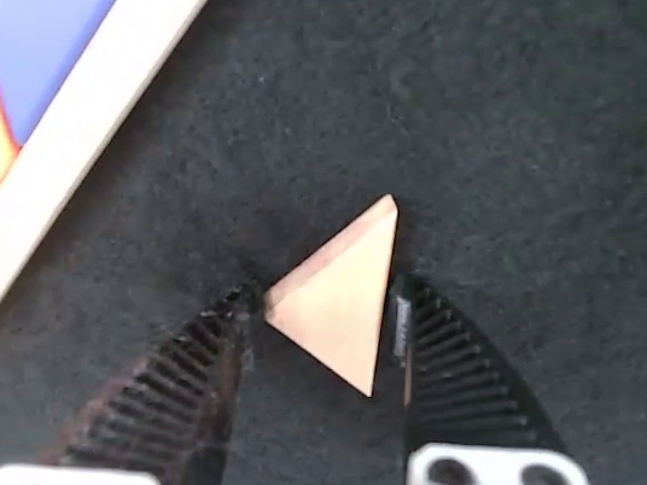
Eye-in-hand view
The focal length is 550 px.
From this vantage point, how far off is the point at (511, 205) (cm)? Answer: The camera is 11.5 centimeters from the point at (511, 205).
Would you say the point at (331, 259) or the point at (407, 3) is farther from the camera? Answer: The point at (331, 259).
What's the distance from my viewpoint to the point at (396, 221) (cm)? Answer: Looks like 11.6 centimeters.
